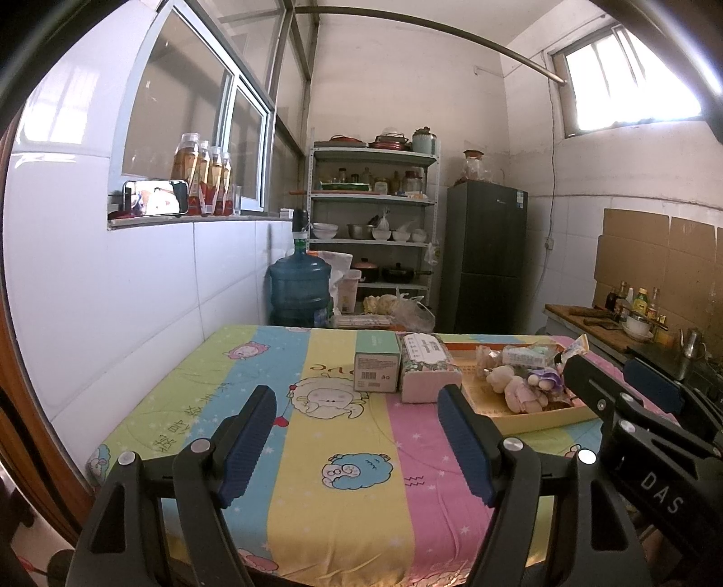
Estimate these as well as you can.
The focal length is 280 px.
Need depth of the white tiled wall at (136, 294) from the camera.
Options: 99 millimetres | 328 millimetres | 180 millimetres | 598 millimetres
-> 328 millimetres
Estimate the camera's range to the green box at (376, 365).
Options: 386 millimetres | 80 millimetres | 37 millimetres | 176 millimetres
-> 386 millimetres
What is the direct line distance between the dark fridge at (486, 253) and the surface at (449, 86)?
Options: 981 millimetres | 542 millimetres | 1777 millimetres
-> 1777 millimetres
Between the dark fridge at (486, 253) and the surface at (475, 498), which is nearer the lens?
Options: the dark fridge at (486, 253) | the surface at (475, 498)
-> the surface at (475, 498)
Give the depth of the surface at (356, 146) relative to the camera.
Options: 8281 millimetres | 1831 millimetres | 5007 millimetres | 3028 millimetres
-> 1831 millimetres
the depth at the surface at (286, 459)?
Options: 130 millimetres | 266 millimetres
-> 266 millimetres
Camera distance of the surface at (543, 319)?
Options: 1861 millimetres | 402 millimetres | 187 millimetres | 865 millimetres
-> 1861 millimetres
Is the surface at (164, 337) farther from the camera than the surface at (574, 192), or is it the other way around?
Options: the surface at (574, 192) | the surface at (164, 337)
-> the surface at (574, 192)
